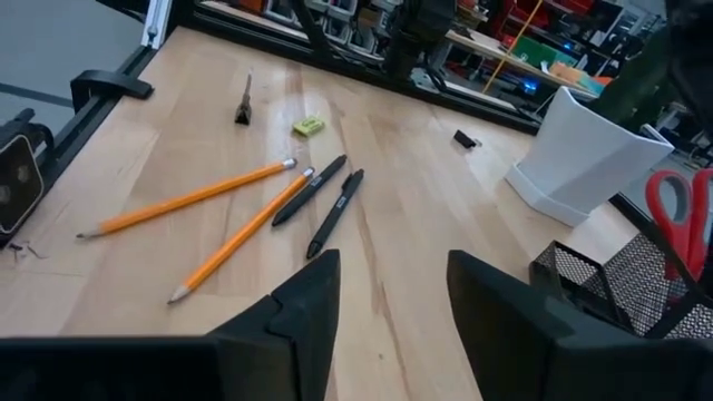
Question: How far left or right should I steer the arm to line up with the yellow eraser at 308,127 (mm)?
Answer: 69 mm to the left

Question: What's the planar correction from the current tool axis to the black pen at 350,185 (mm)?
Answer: 19 mm to the left; 53 mm down

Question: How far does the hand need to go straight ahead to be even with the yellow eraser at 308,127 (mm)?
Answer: about 321 mm

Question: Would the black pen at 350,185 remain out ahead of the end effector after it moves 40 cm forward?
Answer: no

